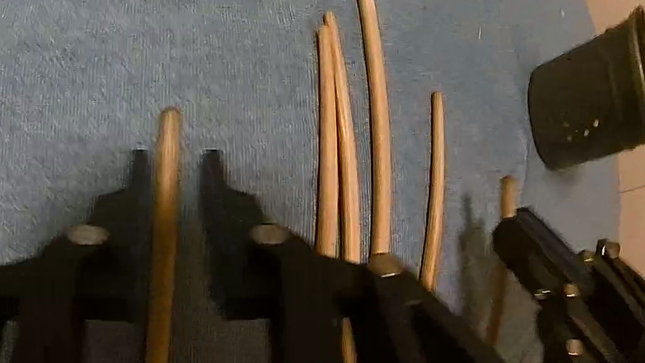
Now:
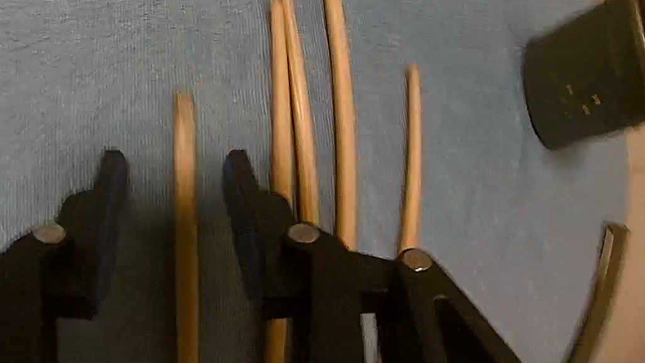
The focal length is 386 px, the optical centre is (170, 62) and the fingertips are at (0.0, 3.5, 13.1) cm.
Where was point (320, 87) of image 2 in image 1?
[361, 111]
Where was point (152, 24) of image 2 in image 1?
[209, 48]
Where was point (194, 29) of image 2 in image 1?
[248, 54]
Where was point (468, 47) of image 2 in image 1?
[482, 75]
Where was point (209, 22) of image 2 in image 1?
[262, 49]
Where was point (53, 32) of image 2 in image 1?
[109, 50]
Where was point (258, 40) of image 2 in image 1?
[307, 67]
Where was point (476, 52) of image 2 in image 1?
[489, 80]
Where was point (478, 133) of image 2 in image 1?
[490, 154]
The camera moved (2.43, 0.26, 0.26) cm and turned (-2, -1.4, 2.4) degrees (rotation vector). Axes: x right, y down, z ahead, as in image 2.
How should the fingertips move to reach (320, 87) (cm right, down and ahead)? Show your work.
Same point in image 1: (361, 111)
Lens distortion: too large to triangulate
Estimated depth ~ 13.9 cm
Right of the camera ~ 5.7 cm
Down from the camera ~ 0.9 cm
From the fingertips = (right, down, depth) - fingertips = (5.7, 0.9, 13.9) - (0.0, 3.5, 13.1) = (5.7, -2.6, 0.8) cm
Would closing now pinch that exact spot? no
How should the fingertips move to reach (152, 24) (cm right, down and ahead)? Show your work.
Same point in image 1: (209, 48)
Lens distortion: small
Corrected for the turn = (209, 48) rotated by (2, 1.4, -2.4) degrees = (218, 33)
Shift in x = 218 - 152 = 66 px
Pixels from centre = 218 - 170 = 48 px
Depth = (focal length * move right - pixels from centre * move ahead) / shift = (386 * 2.43 - 48 * 0.26) / 66 = (937.98 - 12.48) / 66 = 925.5 / 66 = 14.0 cm
Right of the camera = (x - centre x) * depth / focal length = (152 - 170) * 14.0 / 386 = -0.7 cm
Down from the camera = (y - centre y) * depth / focal length = (24 - 62) * 14.0 / 386 = -1.4 cm
From the fingertips = (right, down, depth) - fingertips = (-0.7, -1.4, 14.0) - (0.0, 3.5, 13.1) = (-0.7, -4.9, 0.9) cm
Would closing now pinch that exact spot? no
